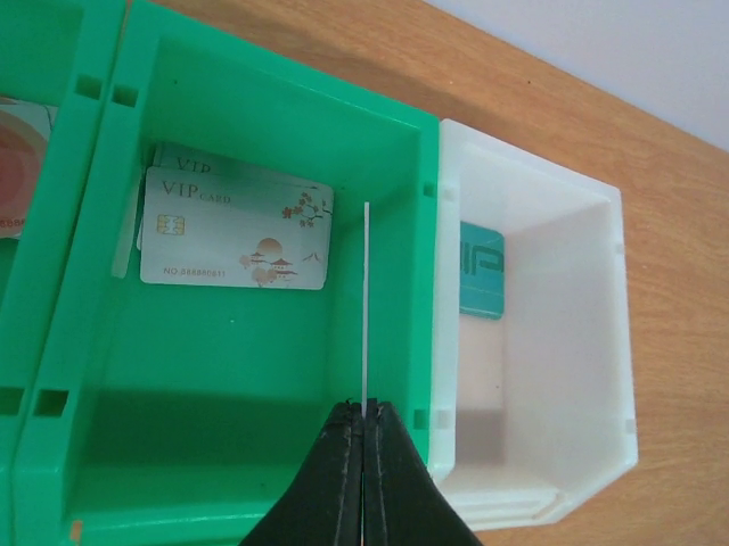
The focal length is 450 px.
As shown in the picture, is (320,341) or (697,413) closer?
(320,341)

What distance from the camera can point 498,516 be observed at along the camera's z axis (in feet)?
0.708

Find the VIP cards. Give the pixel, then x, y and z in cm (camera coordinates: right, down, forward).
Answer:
(234, 233), at (-6.1, -1.7, 21.4)

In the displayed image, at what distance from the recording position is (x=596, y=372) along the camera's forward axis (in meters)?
0.225

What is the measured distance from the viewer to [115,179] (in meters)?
0.127

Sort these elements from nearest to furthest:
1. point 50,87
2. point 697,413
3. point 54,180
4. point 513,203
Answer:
1. point 54,180
2. point 50,87
3. point 513,203
4. point 697,413

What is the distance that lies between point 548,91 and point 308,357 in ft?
0.949

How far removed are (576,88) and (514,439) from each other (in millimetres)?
292

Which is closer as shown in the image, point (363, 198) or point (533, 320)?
point (363, 198)

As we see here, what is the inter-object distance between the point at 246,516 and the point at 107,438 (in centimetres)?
6.8

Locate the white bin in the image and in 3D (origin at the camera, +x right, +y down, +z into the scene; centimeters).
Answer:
(592, 217), at (12.6, -2.8, 24.2)

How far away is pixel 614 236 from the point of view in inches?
9.19

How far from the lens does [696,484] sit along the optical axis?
1.150 feet

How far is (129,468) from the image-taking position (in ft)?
0.583

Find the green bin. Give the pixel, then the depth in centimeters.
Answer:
[387,120], 17.9 centimeters

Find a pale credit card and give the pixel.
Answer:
[365, 308]

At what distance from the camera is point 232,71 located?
15.6 cm

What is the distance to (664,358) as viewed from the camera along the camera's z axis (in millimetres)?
362

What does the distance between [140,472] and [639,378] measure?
0.347 metres

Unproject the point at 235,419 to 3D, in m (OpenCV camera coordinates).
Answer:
(-0.057, 0.068, 0.203)

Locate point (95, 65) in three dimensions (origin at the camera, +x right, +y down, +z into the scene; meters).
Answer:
(-0.079, -0.061, 0.131)
